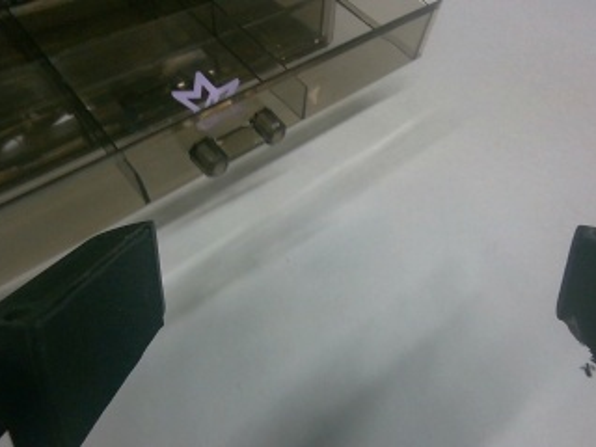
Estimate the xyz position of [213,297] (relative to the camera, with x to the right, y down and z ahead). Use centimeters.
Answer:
(-3.3, 2.9, 16.3)

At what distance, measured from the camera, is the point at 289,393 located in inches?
5.68

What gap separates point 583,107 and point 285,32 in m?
0.186

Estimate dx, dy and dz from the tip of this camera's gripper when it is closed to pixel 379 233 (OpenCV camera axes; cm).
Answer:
(2.0, -0.3, 6.9)

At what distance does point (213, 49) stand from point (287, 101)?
0.078 metres

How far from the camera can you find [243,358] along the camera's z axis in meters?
0.151

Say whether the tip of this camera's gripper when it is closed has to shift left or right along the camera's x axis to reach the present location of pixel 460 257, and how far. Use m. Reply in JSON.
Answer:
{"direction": "right", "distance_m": 0.056}

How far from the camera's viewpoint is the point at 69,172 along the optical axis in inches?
4.88

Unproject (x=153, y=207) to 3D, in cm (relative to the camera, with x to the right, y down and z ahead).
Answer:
(-6.5, -0.7, 18.6)

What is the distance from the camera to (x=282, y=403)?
5.62 inches

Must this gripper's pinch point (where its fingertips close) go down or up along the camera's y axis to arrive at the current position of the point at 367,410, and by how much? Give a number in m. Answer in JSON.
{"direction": "down", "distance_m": 0.059}

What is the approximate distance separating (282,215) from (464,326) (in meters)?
0.091

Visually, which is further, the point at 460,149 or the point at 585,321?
the point at 460,149

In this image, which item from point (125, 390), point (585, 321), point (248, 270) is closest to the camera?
point (585, 321)

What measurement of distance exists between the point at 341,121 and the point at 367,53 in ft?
0.174

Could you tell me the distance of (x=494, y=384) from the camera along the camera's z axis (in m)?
0.147

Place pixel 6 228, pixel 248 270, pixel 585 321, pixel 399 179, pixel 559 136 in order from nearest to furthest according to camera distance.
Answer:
1. pixel 585 321
2. pixel 6 228
3. pixel 248 270
4. pixel 399 179
5. pixel 559 136

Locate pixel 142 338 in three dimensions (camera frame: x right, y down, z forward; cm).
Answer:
(-3.0, 2.3, 8.1)

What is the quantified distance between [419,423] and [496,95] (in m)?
0.194

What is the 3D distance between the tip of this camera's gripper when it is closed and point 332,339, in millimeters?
57

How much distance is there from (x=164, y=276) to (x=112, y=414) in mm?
52

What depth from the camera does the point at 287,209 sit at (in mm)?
188

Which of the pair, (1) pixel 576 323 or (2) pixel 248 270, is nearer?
(1) pixel 576 323

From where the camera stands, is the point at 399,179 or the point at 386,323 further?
the point at 399,179

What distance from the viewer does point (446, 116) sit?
227 millimetres

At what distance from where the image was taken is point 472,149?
0.698 feet

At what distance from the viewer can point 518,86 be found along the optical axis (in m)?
0.244
